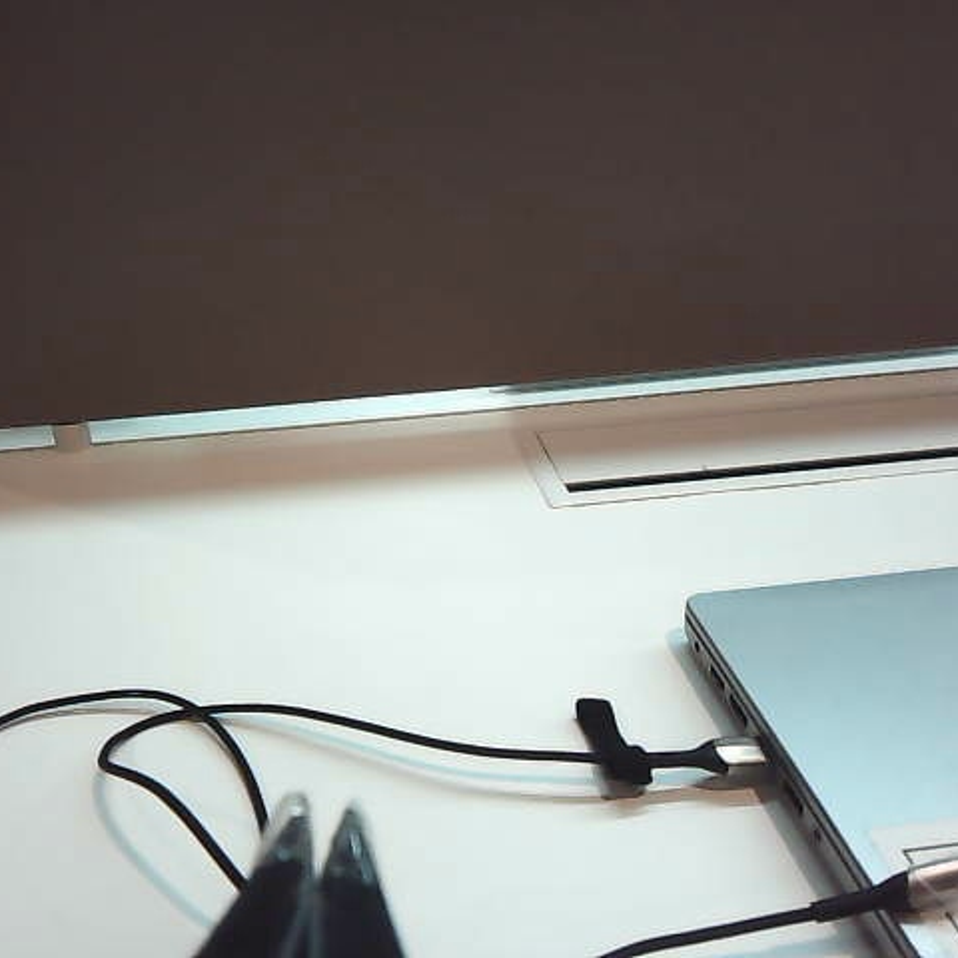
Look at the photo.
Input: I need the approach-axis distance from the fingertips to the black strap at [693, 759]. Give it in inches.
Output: about 6.5 in
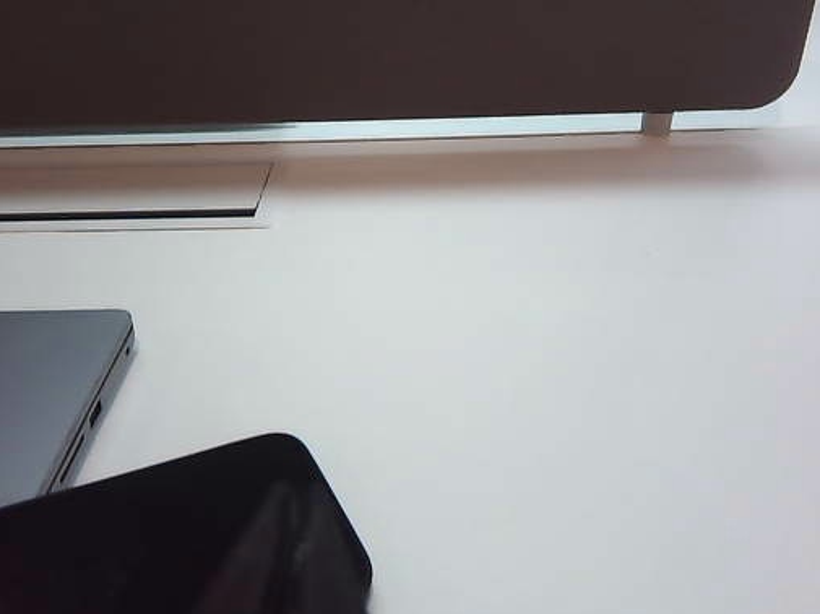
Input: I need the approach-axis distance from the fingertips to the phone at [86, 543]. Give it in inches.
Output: about 3.8 in
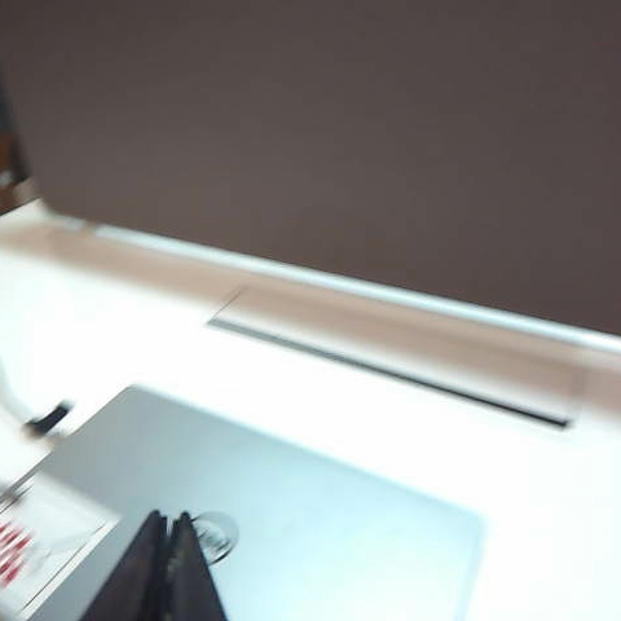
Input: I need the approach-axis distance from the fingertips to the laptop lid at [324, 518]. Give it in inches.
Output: about 8.6 in
